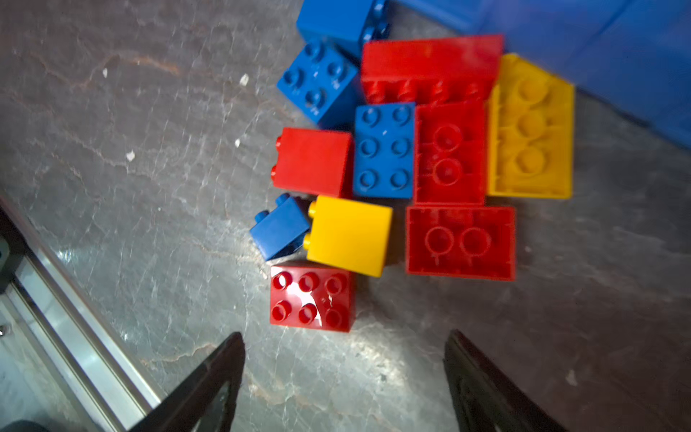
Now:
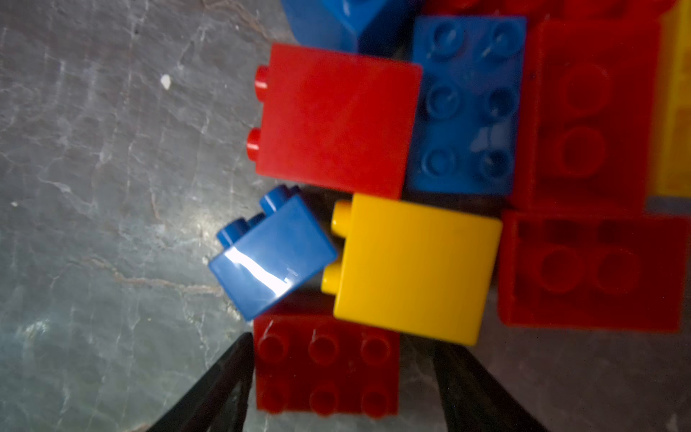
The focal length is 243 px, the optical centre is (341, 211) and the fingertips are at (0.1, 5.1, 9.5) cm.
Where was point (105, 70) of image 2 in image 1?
[209, 139]
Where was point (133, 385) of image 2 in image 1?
[205, 317]
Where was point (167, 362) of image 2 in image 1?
[224, 304]
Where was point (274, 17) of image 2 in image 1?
[293, 107]
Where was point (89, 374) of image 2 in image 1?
[183, 309]
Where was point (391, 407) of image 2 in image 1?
[342, 323]
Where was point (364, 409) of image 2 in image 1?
[326, 322]
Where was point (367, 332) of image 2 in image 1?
[328, 275]
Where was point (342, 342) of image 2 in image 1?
[315, 281]
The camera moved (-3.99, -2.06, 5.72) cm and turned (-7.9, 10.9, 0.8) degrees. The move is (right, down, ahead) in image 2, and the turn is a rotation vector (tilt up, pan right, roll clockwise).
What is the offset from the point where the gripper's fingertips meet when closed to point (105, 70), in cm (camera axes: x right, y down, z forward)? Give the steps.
Match in image 1: (209, 139)
Lens distortion: small
Corrected for the turn = (209, 139) rotated by (7.9, -10.9, -0.8) degrees = (129, 90)
Shift in x = 129 − 105 = 24 px
Pixels from centre = 129 − 341 = -212 px
Depth = (focal length × move right − pixels from centre × move ahead) / shift = (243 × (-3.99) − (-212) × 5.72) / 24 = (-969.57 − (-1212.64)) / 24 = 243.07 / 24 = 10.1 cm
Right of the camera ≈ -9.9 cm
Down from the camera ≈ -5.5 cm
Offset = (right, down, depth) − fingertips = (-9.9, -5.5, 10.1) − (0.1, 5.1, 9.5) = (-10.0, -10.6, 0.6) cm
Between the fingers? no
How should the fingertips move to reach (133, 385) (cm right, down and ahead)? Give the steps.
Match in image 1: (205, 317)
Lens distortion: small
Corrected for the turn = (205, 317) rotated by (7.9, -10.9, -0.8) degrees = (148, 293)
Shift in y = 293 − 385 = -92 px
Pixels from centre = 293 − 211 = 82 px
Depth = (focal length × move down − pixels from centre × move ahead) / shift = (243 × (-2.06) − 82 × 5.72) / (-92) = (-500.58 − 469.04) / (-92) = -969.62 / (-92) = 10.5 cm
Right of the camera ≈ -9.0 cm
Down from the camera ≈ 7.0 cm
Offset = (right, down, depth) − fingertips = (-9.0, 7.0, 10.5) − (0.1, 5.1, 9.5) = (-9.1, 1.9, 1.0) cm
Between the fingers? no
